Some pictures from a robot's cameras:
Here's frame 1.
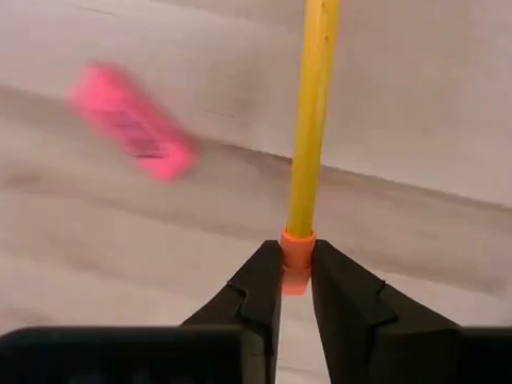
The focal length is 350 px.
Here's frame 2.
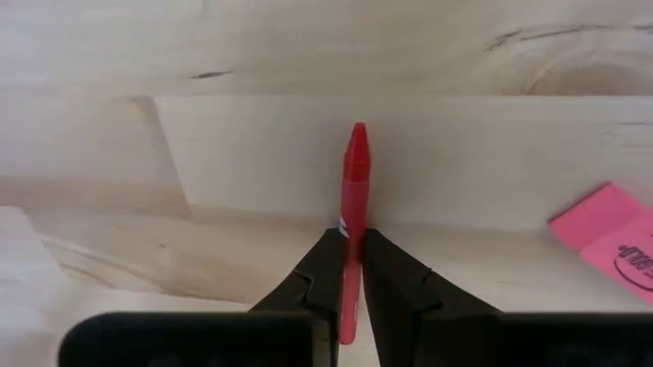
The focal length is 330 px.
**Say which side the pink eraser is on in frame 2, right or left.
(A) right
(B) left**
A

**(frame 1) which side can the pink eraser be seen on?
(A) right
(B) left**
B

